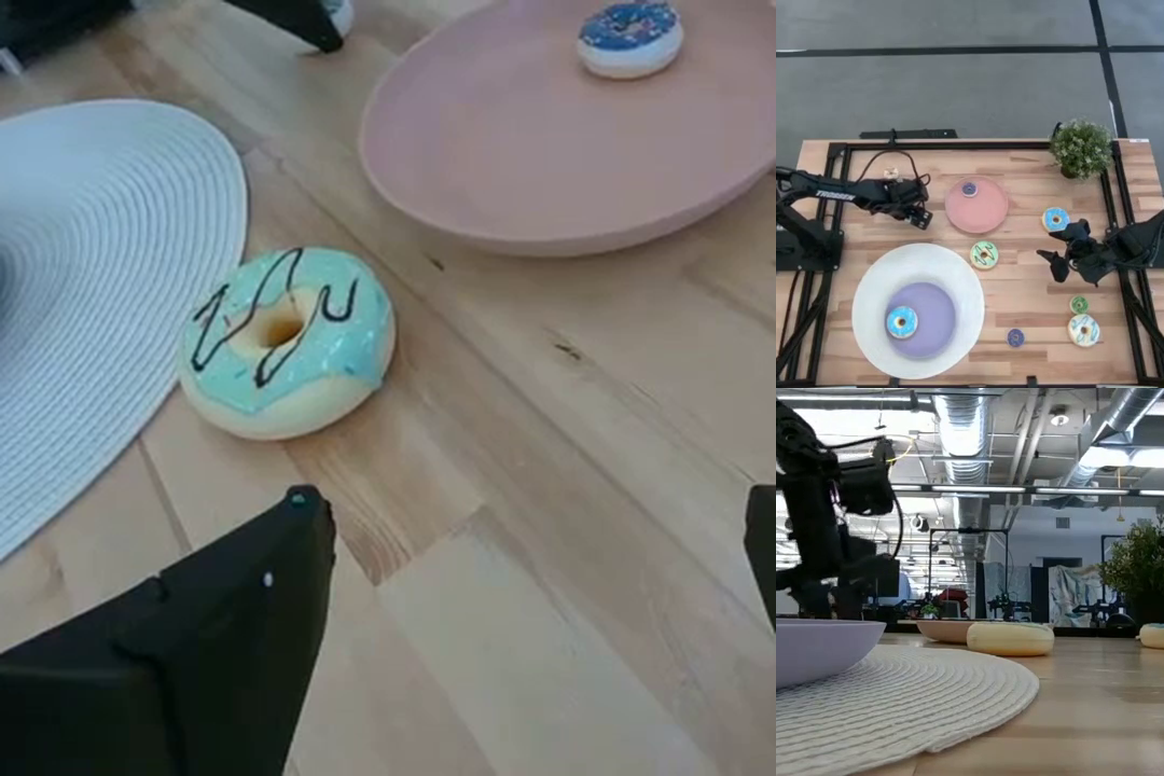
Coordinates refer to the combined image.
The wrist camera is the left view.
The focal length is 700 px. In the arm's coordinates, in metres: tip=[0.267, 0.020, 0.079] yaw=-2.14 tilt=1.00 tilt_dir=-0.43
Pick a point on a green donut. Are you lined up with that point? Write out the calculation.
Green donut: at (287, 337)
Going straight down, the gripper lands at: (589, 665)
Offset right in the picture ~ -0.100 m
Offset up in the picture ~ 0.120 m
Picture right, in the arm's axes = (cos(yaw), sin(yaw)) = (cos(-2.14), sin(-2.14)) = (-0.539, -0.842)
Picture up, in the arm's axes = (-sin(yaw), cos(yaw)) = (0.842, -0.539)
Move = offset right * picture right + offset up * picture up = -0.100 * (-0.539, -0.842) + 0.120 * (0.842, -0.539) = (0.155, 0.020) m
New position = tip + move = (0.267, 0.020) + (0.155, 0.020) = (0.422, 0.040) m
Distance to move = sqrt(0.155**2 + 0.020**2) = 0.156 m
Lined up (within 0.02 m)? 0.156 >= 0.02, so no
